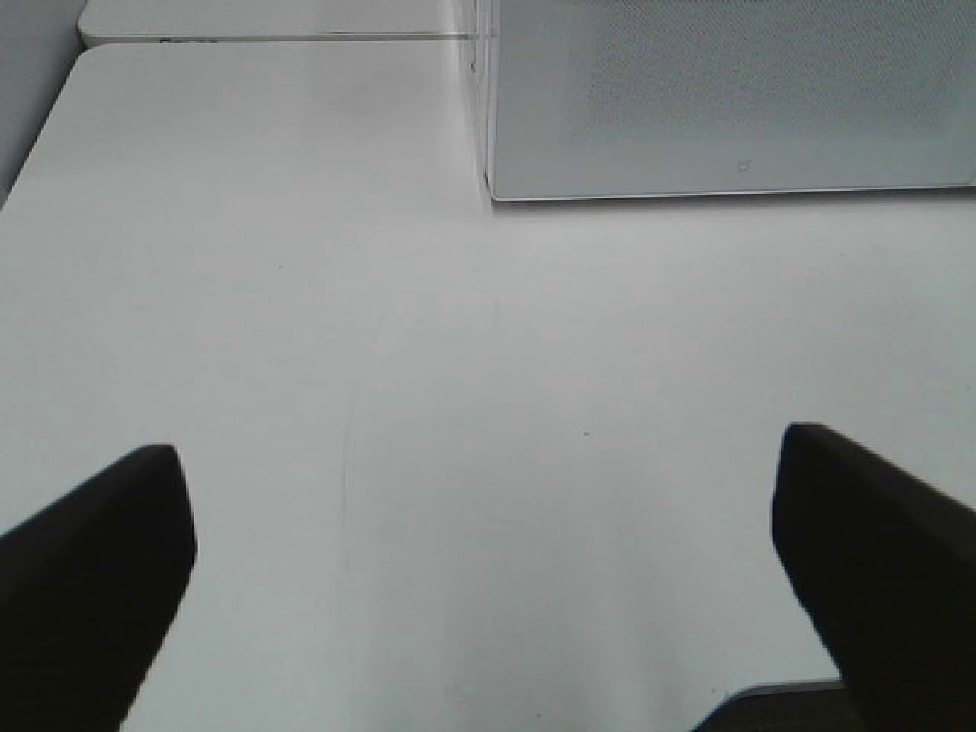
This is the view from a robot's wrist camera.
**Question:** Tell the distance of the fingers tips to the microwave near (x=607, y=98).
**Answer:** 16.4 inches.

